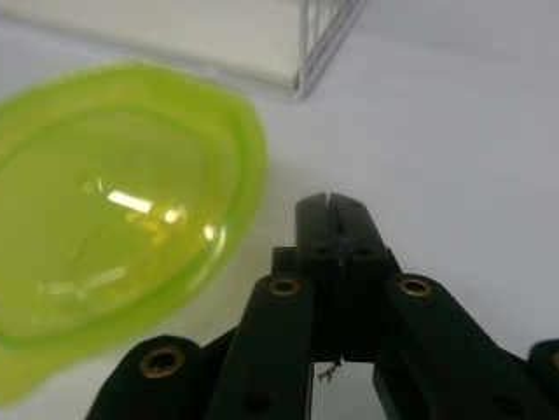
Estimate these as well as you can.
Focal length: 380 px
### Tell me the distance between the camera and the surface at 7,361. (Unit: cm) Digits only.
12.4

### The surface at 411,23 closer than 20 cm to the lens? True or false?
false

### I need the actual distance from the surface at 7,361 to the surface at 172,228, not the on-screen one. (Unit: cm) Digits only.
7.1

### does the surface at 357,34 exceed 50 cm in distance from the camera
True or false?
false

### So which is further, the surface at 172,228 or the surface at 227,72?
surface at 227,72

